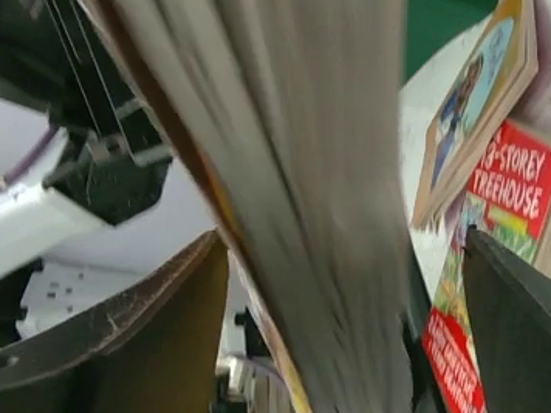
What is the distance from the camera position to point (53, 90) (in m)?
0.358

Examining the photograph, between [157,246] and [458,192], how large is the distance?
0.569 m

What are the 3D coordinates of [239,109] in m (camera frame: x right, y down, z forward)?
(-0.006, -0.016, 0.102)

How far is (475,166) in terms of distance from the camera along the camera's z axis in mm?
440

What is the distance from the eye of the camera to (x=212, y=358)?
0.443 ft

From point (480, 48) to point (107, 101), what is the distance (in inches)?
12.65

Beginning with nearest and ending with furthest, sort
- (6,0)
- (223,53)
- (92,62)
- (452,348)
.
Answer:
(223,53)
(92,62)
(6,0)
(452,348)

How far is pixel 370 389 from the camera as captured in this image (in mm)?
143

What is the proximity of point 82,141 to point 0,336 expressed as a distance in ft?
0.718

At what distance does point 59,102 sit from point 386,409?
0.287 metres

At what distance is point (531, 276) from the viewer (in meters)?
0.106

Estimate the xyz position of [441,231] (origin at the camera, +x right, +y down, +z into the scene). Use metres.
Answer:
(0.142, 0.021, 0.506)

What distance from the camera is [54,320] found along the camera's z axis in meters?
0.545

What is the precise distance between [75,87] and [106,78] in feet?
0.262

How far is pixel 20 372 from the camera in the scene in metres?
0.073

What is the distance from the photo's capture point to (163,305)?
0.102 metres

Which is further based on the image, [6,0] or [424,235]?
[424,235]

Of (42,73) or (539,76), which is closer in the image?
(42,73)

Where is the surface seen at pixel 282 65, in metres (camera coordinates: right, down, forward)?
(0.001, -0.023, 0.099)

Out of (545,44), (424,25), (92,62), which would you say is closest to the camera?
(92,62)

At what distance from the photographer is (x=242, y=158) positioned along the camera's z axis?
0.350ft

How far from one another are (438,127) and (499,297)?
0.458 m
